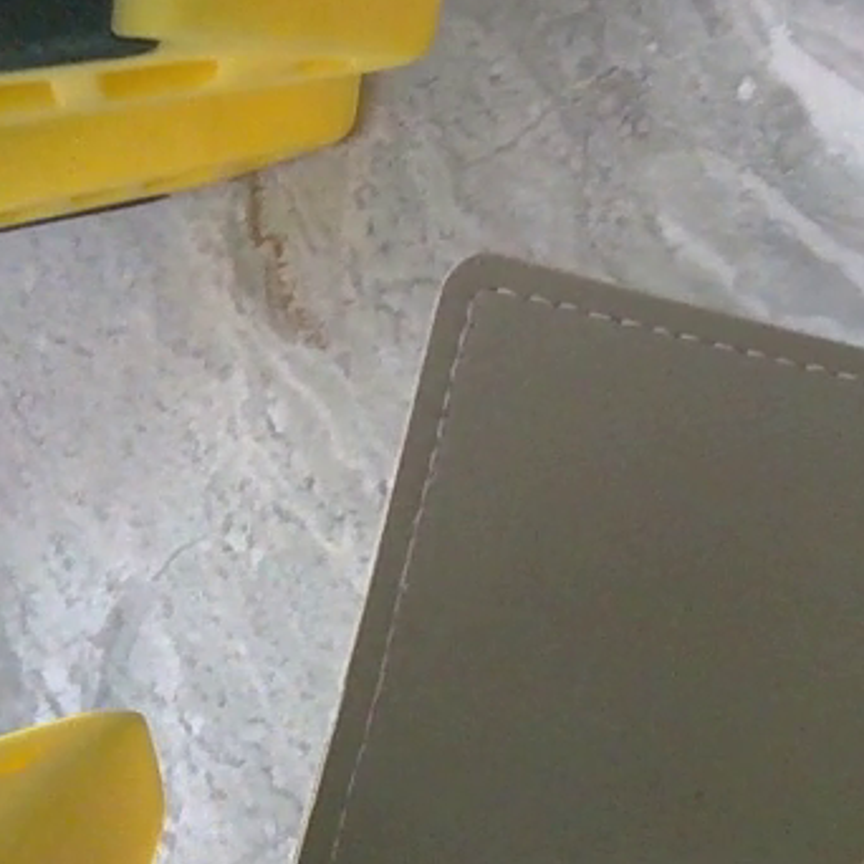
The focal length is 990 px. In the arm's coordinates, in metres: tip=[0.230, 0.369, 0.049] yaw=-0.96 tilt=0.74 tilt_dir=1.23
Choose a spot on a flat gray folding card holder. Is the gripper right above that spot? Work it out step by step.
Flat gray folding card holder: pixel (678, 658)
Spot straight below the gripper: (565, 753)
Offset right in the image ≈ 0.011 m
Offset up in the image ≈ 0.008 m
Image right, in the arm's axes = (cos(yaw), sin(yaw)) = (cos(-0.96), sin(-0.96)) = (0.574, -0.819)
Image up, in the arm's axes = (-sin(yaw), cos(yaw)) = (0.819, 0.574)
Move = offset right · image right + offset up · image up = 0.011 · (0.574, -0.819) + 0.008 · (0.819, 0.574) = (0.013, -0.004) m
New position = tip + move = (0.230, 0.369) + (0.013, -0.004) = (0.243, 0.365) m
Distance to move = √(0.013² + (-0.004)²) = 0.014 m
Lined up (within 0.02 m)? 0.014 < 0.02, so yes
